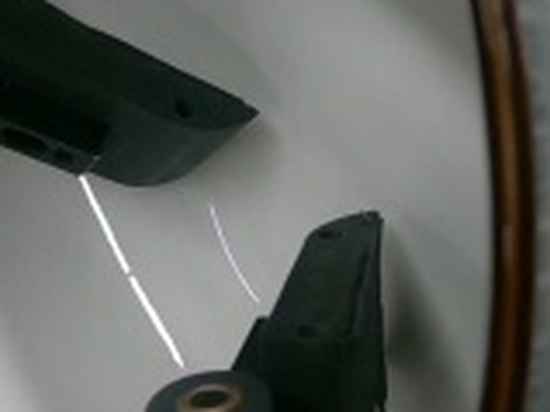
Operator: What's the camera depth reading for the point at x=136, y=379? A rough figure will do.
Robot: 180mm
Operator: What's the camera depth reading for the point at x=129, y=351? A rough figure will do.
Robot: 183mm
Operator: What's the camera depth reading for the point at x=541, y=382? A rough figure will do.
Robot: 62mm
Operator: What's the camera depth reading for the point at x=57, y=289? A rough figure will do.
Robot: 191mm
Operator: What's the camera depth reading for the point at x=527, y=39? A rough figure will do.
Robot: 56mm
